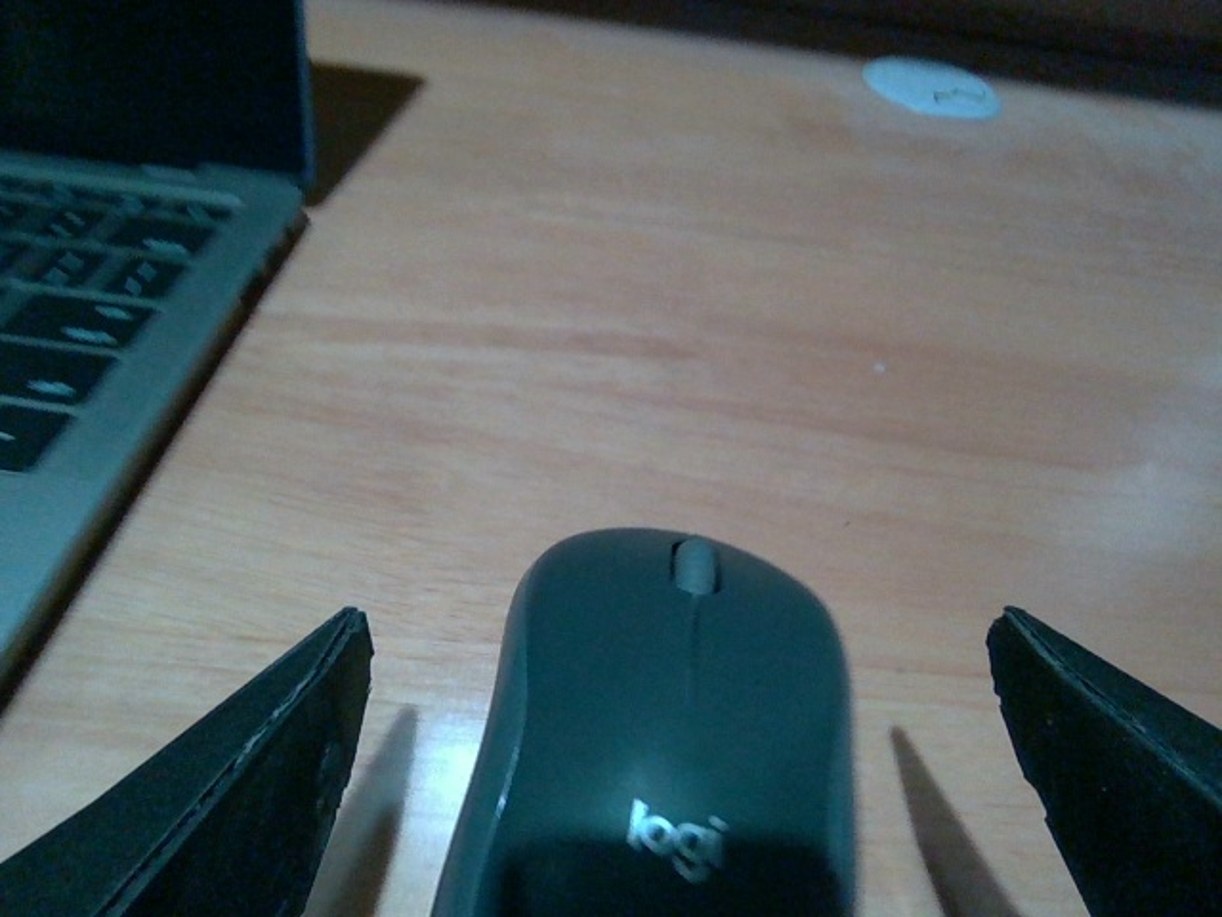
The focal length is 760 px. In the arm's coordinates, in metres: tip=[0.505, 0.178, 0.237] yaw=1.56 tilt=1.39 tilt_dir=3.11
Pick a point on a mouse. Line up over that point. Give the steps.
Mouse: at (661, 746)
Going straight down, the gripper lands at: (664, 667)
Error right in the picture ≈ -0.001 m
Error up in the picture ≈ -0.012 m
Picture right, in the arm's axes = (cos(yaw), sin(yaw)) = (cos(1.56), sin(1.56)) = (0.011, 1.000)
Picture up, in the arm's axes = (-sin(yaw), cos(yaw)) = (-1.000, 0.011)
Move = error right × picture right + error up × picture up = -0.001 × (0.011, 1.000) + (-0.012) × (-1.000, 0.011) = (0.012, -0.001) m
Target = tip + move = (0.505, 0.178) + (0.012, -0.001) = (0.517, 0.177) m
Length of the move = √(0.012² + (-0.001)²) = 0.012 m
Already lined up (within 0.02 m)? 0.012 < 0.02, so yes
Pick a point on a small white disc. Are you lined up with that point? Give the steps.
Small white disc: at (930, 88)
Going straight down, the gripper lands at: (664, 667)
Error right in the picture ≈ 0.162 m
Error up in the picture ≈ 0.376 m
Picture right, in the arm's axes = (cos(yaw), sin(yaw)) = (cos(1.56), sin(1.56)) = (0.011, 1.000)
Picture up, in the arm's axes = (-sin(yaw), cos(yaw)) = (-1.000, 0.011)
Move = error right × picture right + error up × picture up = 0.162 × (0.011, 1.000) + 0.376 × (-1.000, 0.011) = (-0.374, 0.166) m
Target = tip + move = (0.505, 0.178) + (-0.374, 0.166) = (0.131, 0.344) m
Length of the move = √((-0.374)² + 0.166²) = 0.409 m
Lined up (within 0.02 m)? 0.409 ≥ 0.02, so no
